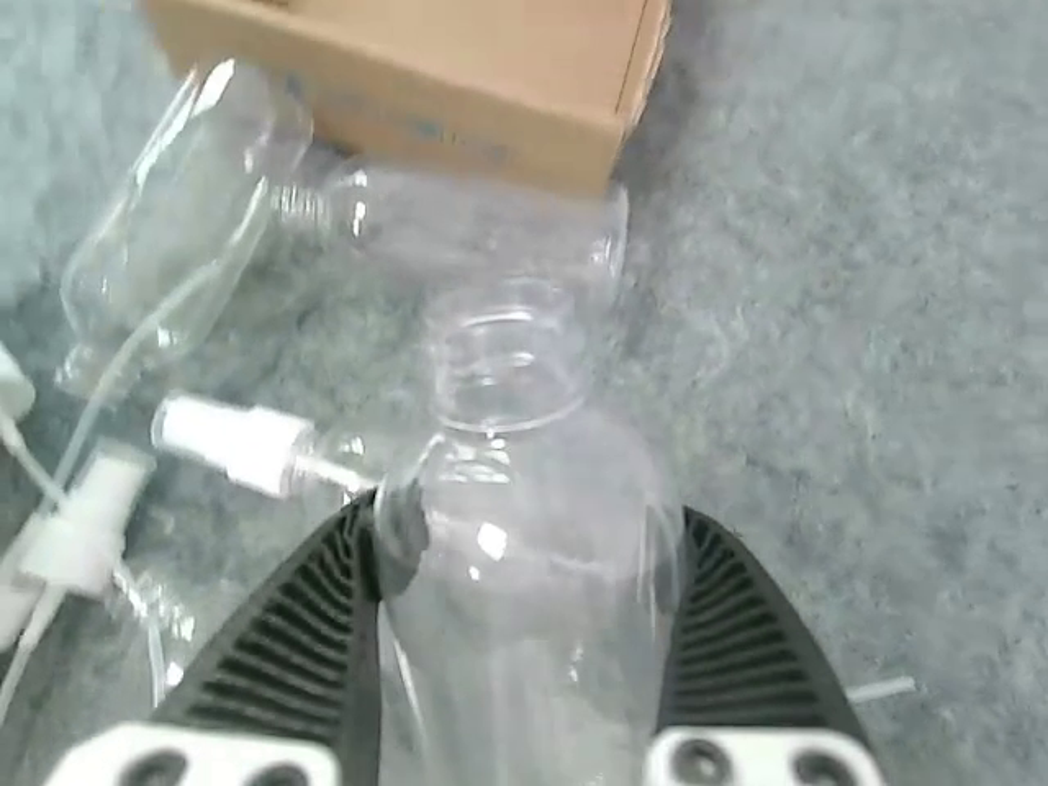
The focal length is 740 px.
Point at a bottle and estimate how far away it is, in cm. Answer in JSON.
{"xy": [151, 279], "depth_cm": 24.5}
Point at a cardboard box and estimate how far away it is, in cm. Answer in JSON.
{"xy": [554, 130], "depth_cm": 22.8}
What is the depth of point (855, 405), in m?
0.263
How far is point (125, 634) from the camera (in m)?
0.223
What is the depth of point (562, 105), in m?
0.221
